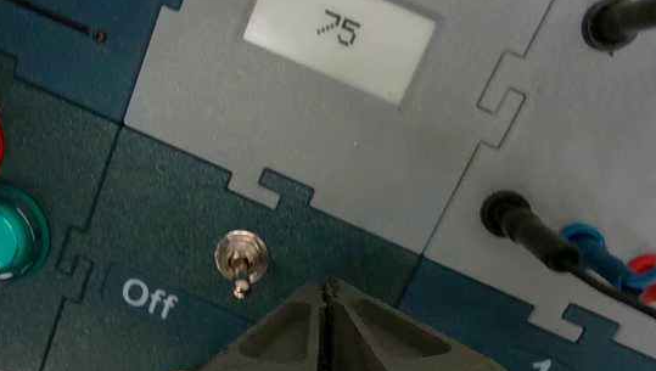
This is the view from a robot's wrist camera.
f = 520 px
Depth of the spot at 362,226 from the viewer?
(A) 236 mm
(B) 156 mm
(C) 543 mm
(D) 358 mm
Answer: B
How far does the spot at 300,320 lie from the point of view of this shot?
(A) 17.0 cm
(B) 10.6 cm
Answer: B
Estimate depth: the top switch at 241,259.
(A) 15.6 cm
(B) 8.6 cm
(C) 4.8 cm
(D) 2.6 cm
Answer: A
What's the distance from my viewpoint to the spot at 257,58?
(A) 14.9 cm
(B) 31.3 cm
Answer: A
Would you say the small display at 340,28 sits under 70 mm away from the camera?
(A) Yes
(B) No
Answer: B
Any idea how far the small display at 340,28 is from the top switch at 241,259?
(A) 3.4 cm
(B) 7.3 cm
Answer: B
